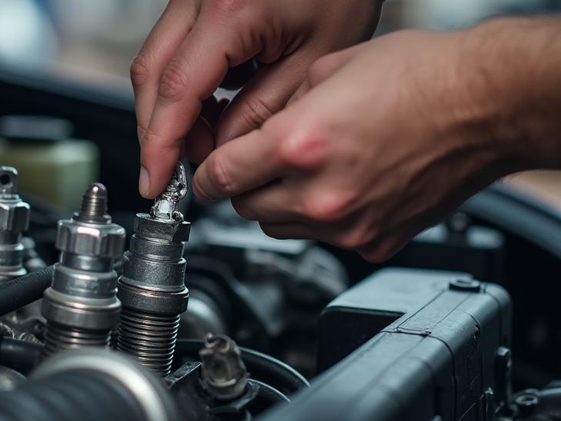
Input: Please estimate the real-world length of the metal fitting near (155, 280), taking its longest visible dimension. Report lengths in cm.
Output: 8.8 cm
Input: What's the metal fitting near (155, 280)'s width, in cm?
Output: 2.7 cm
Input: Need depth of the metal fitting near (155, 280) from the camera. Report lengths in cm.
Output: 66.5 cm
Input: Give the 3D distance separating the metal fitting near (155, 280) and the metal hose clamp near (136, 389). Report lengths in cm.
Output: 10.6 cm
